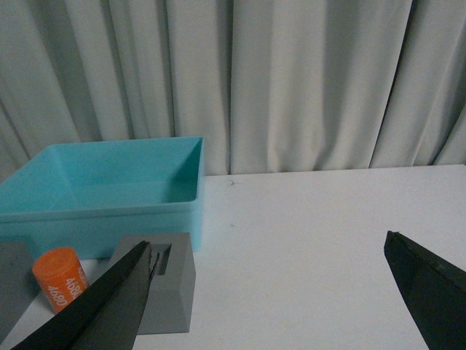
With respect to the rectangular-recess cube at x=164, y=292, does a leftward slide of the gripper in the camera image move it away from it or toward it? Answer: toward it
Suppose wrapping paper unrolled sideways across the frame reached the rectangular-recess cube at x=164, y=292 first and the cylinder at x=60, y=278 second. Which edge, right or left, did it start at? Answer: right
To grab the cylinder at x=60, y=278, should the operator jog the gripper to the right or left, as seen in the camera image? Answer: left
